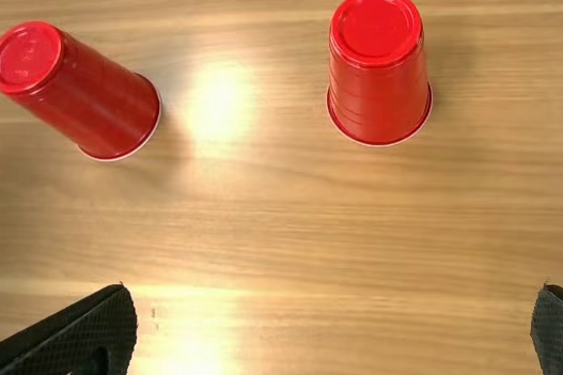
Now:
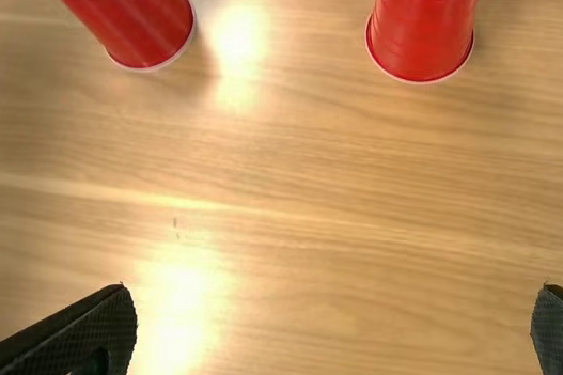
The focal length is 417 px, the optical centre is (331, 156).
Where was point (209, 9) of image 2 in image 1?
[175, 92]
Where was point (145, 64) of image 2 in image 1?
[116, 154]
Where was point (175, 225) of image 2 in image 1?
[153, 316]
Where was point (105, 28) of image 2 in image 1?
[70, 126]
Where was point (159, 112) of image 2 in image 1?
[131, 200]
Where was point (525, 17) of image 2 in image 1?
[478, 70]
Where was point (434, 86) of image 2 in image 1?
[398, 146]
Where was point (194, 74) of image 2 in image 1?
[164, 158]
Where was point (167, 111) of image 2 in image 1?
[138, 198]
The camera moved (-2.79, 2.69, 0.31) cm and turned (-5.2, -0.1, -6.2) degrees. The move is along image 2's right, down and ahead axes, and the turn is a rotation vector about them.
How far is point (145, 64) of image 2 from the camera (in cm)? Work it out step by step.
Match in image 1: (116, 154)
Lens distortion: small
Corrected for the turn = (116, 154) rotated by (5.2, 0.1, 6.2) degrees = (119, 93)
Parallax in y = 93 - 64 = 29 px
Pixels from centre = 93 - 156 = -63 px
Depth = (focal length * move down - pixels from centre * move ahead) / parallax = (417 * 2.69 - (-63) * 0.31) / 29 = (1121.73 - (-19.53)) / 29 = 1141.26 / 29 = 39.4 cm
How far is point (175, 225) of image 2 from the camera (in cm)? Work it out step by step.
Match in image 1: (153, 316)
Lens distortion: small
Corrected for the turn = (153, 316) rotated by (5.2, 0.1, 6.2) degrees = (145, 255)
Parallax in x = 145 - 175 = -30 px
Pixels from centre = 145 - 331 = -186 px
Depth = (focal length * move right - pixels from centre * move ahead) / parallax = (417 * (-2.79) - (-186) * 0.31) / (-30) = (-1163.43 - (-57.66)) / (-30) = -1105.77 / (-30) = 36.9 cm
